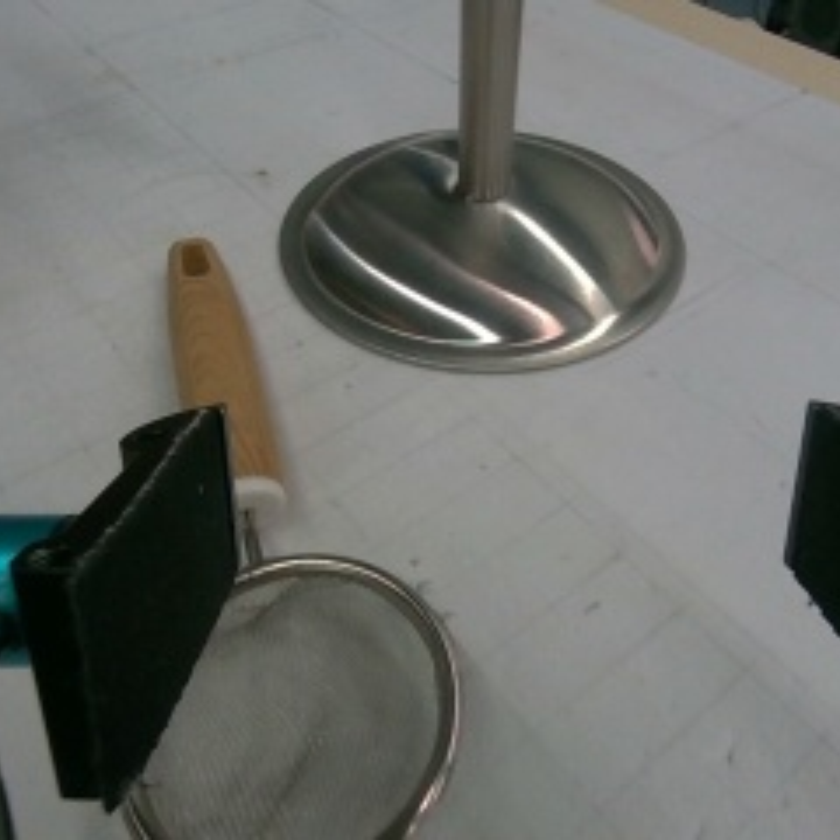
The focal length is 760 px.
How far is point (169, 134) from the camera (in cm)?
33.7
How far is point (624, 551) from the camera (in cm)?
19.2
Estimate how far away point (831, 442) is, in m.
0.090
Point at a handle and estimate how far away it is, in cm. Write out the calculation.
Pixel: (218, 379)
Edges: (178, 391), (256, 371)
Size in pixels = sqrt((256 - 178)**2 + (391 - 371)**2) = 81 px
Physical size ~ 2.2 cm
Depth = focal length * physical size / size in pixels = 760 * 2.2 / 81 = 20.6 cm
